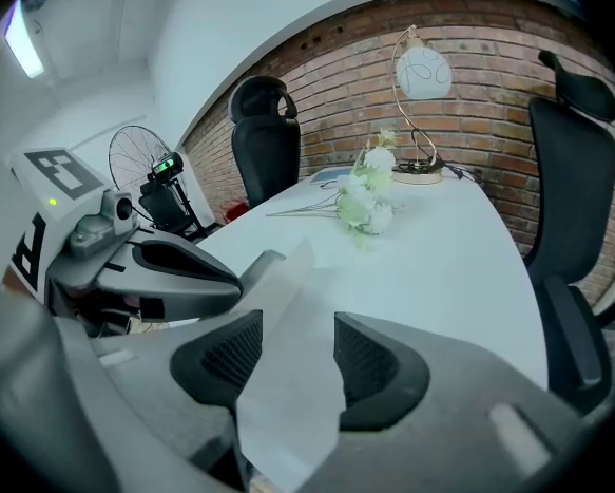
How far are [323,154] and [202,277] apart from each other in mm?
852

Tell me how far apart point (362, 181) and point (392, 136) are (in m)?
0.120

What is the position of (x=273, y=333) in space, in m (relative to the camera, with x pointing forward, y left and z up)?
(0.155, 0.034, -0.091)

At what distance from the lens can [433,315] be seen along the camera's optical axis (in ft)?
0.416

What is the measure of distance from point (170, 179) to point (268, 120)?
0.940 m

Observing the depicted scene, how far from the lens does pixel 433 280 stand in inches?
6.10

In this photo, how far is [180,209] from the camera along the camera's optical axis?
75.08 inches

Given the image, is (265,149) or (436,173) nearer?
(436,173)

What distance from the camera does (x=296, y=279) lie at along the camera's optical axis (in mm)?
210

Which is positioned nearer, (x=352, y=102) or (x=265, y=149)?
(x=265, y=149)

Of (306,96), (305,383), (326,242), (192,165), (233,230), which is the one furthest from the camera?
(192,165)

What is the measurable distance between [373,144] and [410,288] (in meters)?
0.687

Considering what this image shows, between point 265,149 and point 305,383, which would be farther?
point 265,149

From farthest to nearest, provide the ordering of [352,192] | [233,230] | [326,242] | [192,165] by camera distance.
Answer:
[192,165]
[233,230]
[326,242]
[352,192]

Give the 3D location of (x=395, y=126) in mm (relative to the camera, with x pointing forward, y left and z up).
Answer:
(506, -362, 478)

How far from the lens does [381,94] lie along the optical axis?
0.451 metres

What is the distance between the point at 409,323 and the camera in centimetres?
12.9

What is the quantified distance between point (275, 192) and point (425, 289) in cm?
57.2

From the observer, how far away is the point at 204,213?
92.99 inches

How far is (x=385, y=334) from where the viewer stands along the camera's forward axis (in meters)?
0.075

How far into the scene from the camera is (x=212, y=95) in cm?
75.0

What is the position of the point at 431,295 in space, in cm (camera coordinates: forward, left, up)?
(14.3, -12.9, -5.2)

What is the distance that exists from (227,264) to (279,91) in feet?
2.032
